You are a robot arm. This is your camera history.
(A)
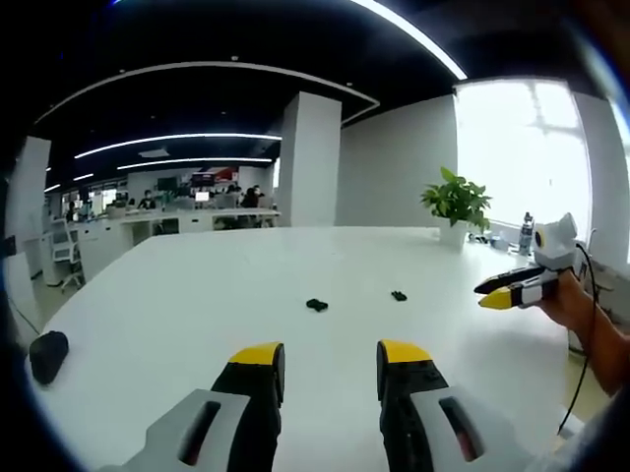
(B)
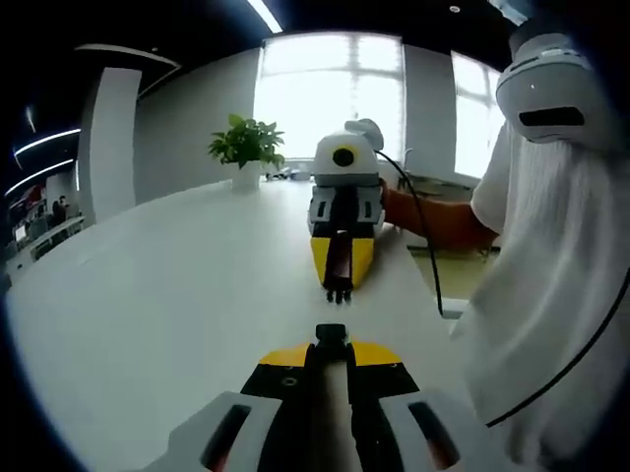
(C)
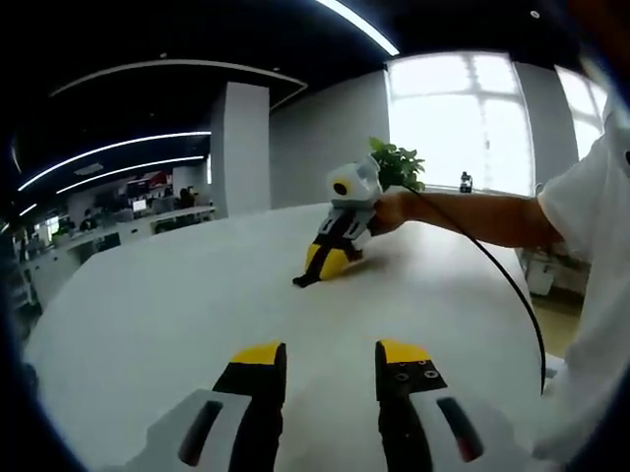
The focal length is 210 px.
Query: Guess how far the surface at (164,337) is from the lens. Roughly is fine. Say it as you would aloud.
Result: Sixteen centimetres
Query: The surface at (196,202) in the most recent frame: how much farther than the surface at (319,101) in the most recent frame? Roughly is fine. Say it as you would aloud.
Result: One hundred twenty-seven centimetres
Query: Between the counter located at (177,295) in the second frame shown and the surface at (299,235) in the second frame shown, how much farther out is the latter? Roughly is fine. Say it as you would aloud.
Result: Fifteen centimetres
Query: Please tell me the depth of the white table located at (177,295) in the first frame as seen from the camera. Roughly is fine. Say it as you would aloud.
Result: Twenty-eight centimetres
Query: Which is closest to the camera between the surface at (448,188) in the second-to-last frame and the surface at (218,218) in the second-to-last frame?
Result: The surface at (218,218) in the second-to-last frame
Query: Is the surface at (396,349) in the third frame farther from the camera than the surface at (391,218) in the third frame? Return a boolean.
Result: False
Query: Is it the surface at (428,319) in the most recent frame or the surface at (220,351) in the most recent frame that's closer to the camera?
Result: The surface at (220,351) in the most recent frame
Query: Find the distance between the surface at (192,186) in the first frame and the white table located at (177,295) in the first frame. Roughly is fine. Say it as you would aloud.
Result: Four hundred ninety-six centimetres
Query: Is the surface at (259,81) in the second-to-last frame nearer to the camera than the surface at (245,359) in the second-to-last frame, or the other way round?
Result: The surface at (245,359) in the second-to-last frame
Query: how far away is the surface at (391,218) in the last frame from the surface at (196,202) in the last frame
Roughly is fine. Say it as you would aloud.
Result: Four hundred sixty-eight centimetres
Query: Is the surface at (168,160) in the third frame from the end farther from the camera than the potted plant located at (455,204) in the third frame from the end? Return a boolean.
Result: True
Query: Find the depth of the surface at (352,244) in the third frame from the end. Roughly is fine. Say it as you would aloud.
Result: Seventy-five centimetres
